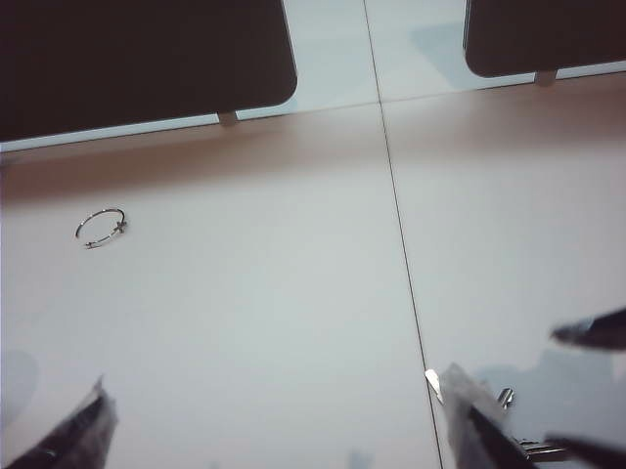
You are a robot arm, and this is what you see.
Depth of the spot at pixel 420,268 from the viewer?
39.4 centimetres.
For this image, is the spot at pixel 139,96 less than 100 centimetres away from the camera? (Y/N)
Y.
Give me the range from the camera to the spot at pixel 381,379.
33.3 centimetres.
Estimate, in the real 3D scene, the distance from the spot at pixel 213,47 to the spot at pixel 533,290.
41.1 centimetres.
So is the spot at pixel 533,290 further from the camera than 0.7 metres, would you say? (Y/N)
N.
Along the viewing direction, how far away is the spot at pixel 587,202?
41.4 centimetres.
